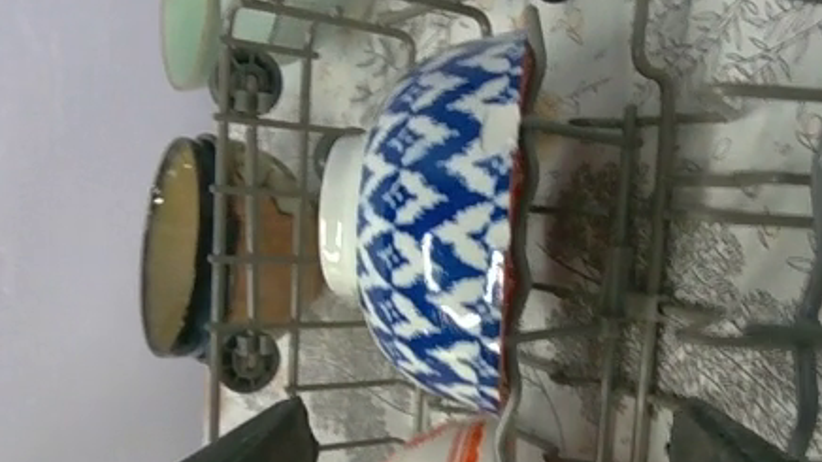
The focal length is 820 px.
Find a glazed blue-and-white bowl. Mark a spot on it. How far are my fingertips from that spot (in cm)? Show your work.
Where the fingertips would meet: pixel (489, 415), depth ≈ 14.9 cm
Glazed blue-and-white bowl: pixel (449, 168), depth ≈ 19.8 cm
Forward = object depth − fingertip depth = 19.8 − 14.9 = 4.9 cm
Right of the fingertips ≈ -1.0 cm
Down from the fingertips ≈ -5.4 cm
Total distance = √(forward² + right² + down²) = √(4.9² + (-1.0)² + (-5.4)²) = 7.4 cm
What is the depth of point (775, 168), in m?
0.223
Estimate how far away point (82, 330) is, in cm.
68.1
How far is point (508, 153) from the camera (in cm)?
19.4
